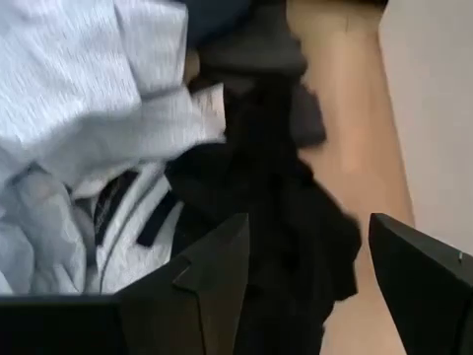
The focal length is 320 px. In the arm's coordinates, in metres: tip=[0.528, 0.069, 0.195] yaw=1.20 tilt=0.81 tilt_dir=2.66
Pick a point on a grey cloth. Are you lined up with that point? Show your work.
Grey cloth: pixel (68, 59)
Spot straight below the gripper: (275, 274)
Gap right in the image ≈ -0.141 m
Gap up in the image ≈ 0.124 m
Image right, in the arm's axes = (cos(yaw), sin(yaw)) = (cos(1.20), sin(1.20)) = (0.362, 0.932)
Image up, in the arm's axes = (-sin(yaw), cos(yaw)) = (-0.932, 0.362)
Move = gap right × image right + gap up × image up = -0.141 × (0.362, 0.932) + 0.124 × (-0.932, 0.362) = (-0.167, -0.087) m
Target = tip + move = (0.528, 0.069) + (-0.167, -0.087) = (0.361, -0.018) m
Length of the move = √((-0.167)² + (-0.087)²) = 0.188 m
Lined up (within 0.02 m)? 0.188 ≥ 0.02, so no
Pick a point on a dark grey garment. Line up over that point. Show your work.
Dark grey garment: pixel (258, 49)
Spot straight below the gripper: (275, 274)
Gap right in the image ≈ -0.016 m
Gap up in the image ≈ 0.218 m
Image right, in the arm's axes = (cos(yaw), sin(yaw)) = (cos(1.20), sin(1.20)) = (0.362, 0.932)
Image up, in the arm's axes = (-sin(yaw), cos(yaw)) = (-0.932, 0.362)
Move = gap right × image right + gap up × image up = -0.016 × (0.362, 0.932) + 0.218 × (-0.932, 0.362) = (-0.209, 0.064) m
Target = tip + move = (0.528, 0.069) + (-0.209, 0.064) = (0.319, 0.133) m
Length of the move = √((-0.209)² + 0.064²) = 0.219 m
Lined up to begin with (within 0.02 m)? 0.219 ≥ 0.02, so no
